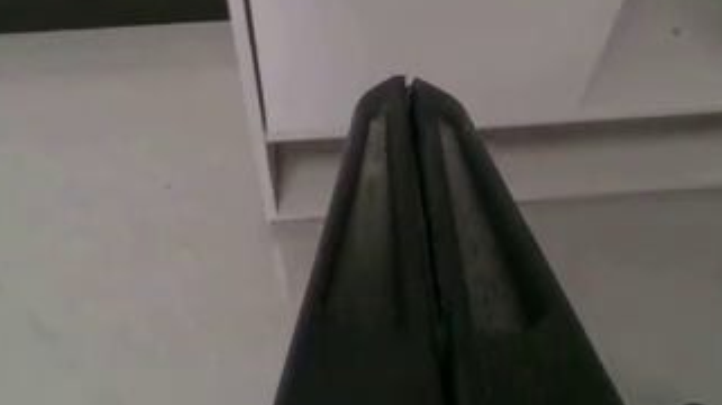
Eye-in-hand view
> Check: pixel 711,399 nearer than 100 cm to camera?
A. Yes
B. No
A
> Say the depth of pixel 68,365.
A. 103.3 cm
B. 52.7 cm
B
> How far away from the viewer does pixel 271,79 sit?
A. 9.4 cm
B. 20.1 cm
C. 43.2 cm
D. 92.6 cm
C
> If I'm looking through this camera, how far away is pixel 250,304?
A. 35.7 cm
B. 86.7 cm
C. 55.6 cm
C
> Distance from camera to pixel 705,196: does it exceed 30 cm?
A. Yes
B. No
A
